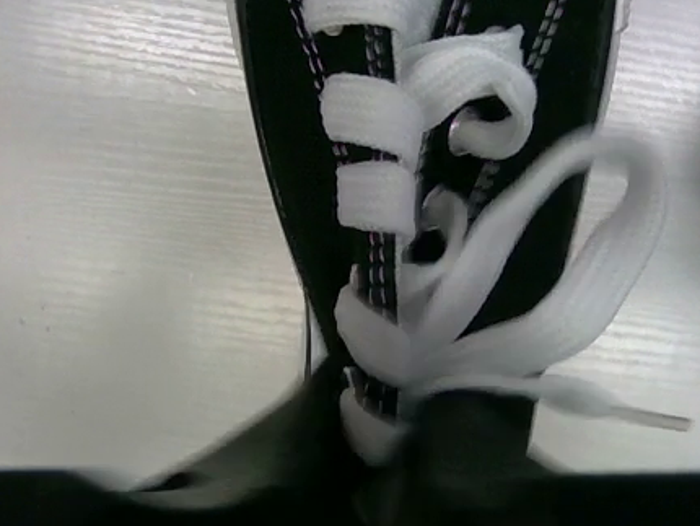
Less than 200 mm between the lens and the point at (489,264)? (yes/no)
yes
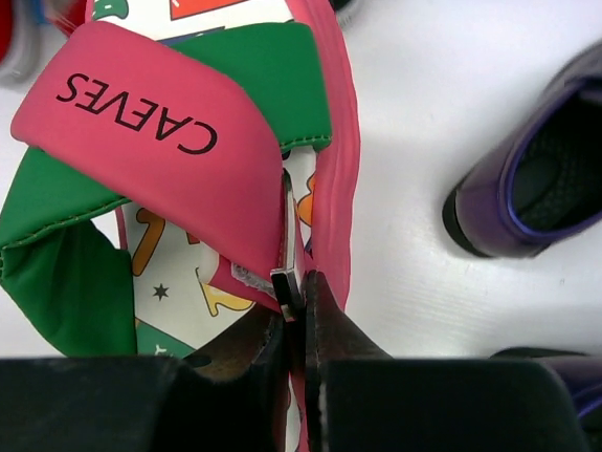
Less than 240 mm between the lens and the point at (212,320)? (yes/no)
yes
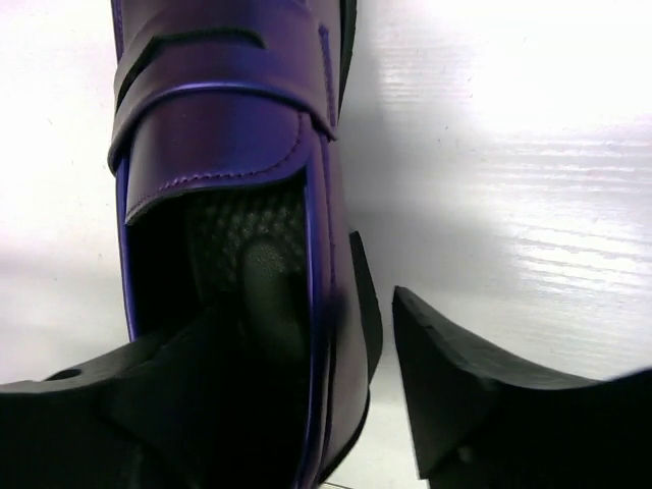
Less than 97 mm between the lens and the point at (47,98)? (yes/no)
no
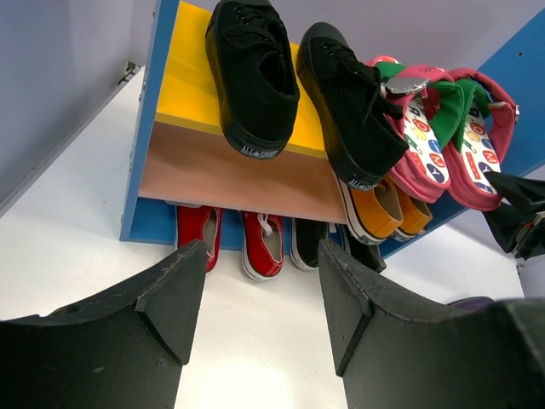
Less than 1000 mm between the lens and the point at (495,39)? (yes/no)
yes
